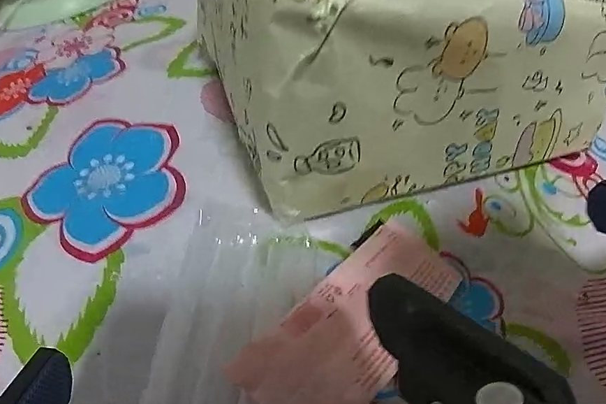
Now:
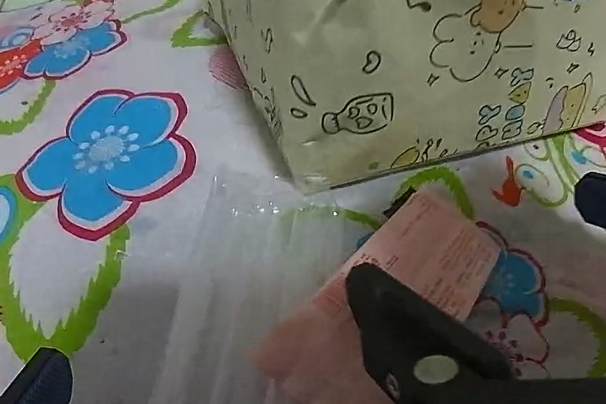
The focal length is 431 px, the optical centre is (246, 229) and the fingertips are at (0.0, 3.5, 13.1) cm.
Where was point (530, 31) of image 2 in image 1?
[494, 76]
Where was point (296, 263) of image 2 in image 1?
[270, 289]
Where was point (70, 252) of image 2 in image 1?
[71, 273]
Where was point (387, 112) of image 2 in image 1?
[355, 154]
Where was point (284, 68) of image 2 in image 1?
[261, 116]
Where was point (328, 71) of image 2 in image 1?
[298, 121]
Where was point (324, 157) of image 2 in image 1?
[298, 193]
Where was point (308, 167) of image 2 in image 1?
[285, 201]
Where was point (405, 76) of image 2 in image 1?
[371, 123]
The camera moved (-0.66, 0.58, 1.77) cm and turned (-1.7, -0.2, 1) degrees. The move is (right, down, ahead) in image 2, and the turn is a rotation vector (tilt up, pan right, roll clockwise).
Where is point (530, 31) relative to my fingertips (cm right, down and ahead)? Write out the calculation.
Match in image 1: (494, 76)
Lens distortion: too large to triangulate
Depth by eye ≈ 11.2 cm
Right of the camera ≈ 9.7 cm
Down from the camera ≈ -6.8 cm
Offset = (right, down, depth) − fingertips = (9.7, -6.8, 11.2) − (0.0, 3.5, 13.1) = (9.7, -10.3, -1.9) cm
Between the fingers? no
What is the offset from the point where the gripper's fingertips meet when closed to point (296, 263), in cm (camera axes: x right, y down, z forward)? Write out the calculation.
Match in image 1: (270, 289)
Lens distortion: small
Corrected for the turn = (270, 289) rotated by (1.7, 0.2, -1) degrees = (272, 276)
Shift in x = 272 − 296 = -24 px
Pixels from centre = 272 − 246 = 26 px
Depth = (focal length × move right − pixels from centre × move ahead) ÷ shift = (431 × (-0.66) − 26 × 1.77) ÷ (-24) = (-284.46 − 46.02) ÷ (-24) = -330.48 ÷ (-24) = 13.8 cm
Right of the camera = (x − centre x) × depth ÷ focal length = (296 − 246) × 13.8 ÷ 431 = 1.6 cm
Down from the camera = (y − centre y) × depth ÷ focal length = (263 − 229) × 13.8 ÷ 431 = 1.1 cm
Offset = (right, down, depth) − fingertips = (1.6, 1.1, 13.8) − (0.0, 3.5, 13.1) = (1.6, -2.4, 0.7) cm
Between the fingers? no
